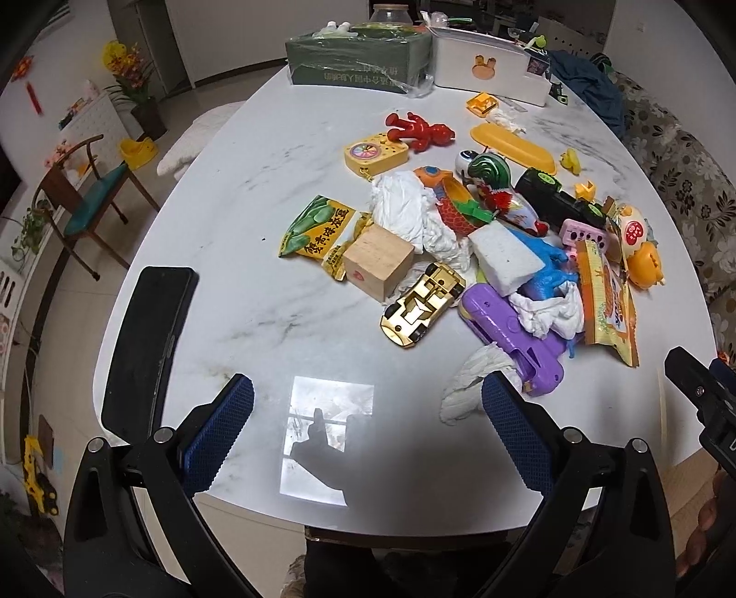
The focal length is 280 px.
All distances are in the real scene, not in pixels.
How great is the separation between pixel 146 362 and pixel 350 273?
0.187m

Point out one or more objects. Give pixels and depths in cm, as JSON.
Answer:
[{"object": "green box", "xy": [354, 65], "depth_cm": 34.0}, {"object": "wooden block", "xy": [377, 262], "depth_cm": 17.9}, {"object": "green-and-yellow snack wrapper", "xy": [318, 228], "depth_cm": 21.6}, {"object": "black phone", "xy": [147, 341], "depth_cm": 18.3}, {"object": "white table", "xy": [239, 258], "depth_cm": 22.5}, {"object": "bigger wad", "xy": [405, 212], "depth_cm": 19.2}]

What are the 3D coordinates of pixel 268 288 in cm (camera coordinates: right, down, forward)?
(-7.9, -0.8, 21.0)

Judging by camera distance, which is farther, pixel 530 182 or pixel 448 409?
pixel 530 182

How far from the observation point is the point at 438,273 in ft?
0.634

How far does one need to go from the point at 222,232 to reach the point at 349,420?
0.203m

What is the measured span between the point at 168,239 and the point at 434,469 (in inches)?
12.61

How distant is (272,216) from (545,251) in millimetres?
238

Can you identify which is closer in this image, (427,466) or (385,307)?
(427,466)

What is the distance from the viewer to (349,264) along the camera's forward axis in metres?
0.188

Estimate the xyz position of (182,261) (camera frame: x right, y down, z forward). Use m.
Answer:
(-0.179, -0.035, 0.227)

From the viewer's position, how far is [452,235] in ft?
0.615

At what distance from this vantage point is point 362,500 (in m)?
0.142

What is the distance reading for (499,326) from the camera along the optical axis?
167 mm

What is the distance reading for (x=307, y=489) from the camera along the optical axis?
0.477ft

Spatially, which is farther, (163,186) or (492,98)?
(163,186)

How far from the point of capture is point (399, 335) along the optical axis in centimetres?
18.1

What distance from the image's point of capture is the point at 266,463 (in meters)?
0.153
